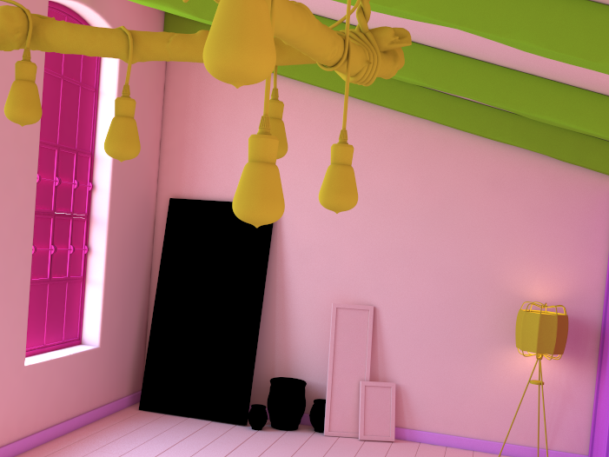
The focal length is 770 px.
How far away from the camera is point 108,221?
718 centimetres

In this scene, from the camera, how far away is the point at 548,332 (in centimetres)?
676

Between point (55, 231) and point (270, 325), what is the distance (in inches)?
94.9

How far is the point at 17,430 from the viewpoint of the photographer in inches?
233

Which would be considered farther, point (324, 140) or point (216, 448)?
point (324, 140)

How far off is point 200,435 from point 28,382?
5.62 feet

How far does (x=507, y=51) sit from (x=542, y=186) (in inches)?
96.3

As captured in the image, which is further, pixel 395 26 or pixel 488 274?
pixel 488 274

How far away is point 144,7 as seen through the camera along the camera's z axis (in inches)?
300

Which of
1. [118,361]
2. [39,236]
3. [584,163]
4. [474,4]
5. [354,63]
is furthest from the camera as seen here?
[118,361]

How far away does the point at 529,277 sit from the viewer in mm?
7302

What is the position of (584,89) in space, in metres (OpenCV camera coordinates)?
(1.91, -0.95, 5.47)

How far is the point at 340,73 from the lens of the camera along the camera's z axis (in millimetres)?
2232

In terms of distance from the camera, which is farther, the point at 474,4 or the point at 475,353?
the point at 475,353

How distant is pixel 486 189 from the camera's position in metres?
7.41

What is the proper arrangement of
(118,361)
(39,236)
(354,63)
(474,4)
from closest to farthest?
(354,63)
(474,4)
(39,236)
(118,361)

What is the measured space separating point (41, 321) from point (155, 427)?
149cm

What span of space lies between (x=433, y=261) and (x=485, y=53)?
260 centimetres

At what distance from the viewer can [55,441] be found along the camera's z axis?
20.8 feet

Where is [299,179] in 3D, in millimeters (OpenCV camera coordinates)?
(-56, -494, 7836)

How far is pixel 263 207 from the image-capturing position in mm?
1443

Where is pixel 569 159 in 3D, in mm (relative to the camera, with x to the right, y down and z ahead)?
(2373, -615, 7125)

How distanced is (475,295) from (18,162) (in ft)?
14.1
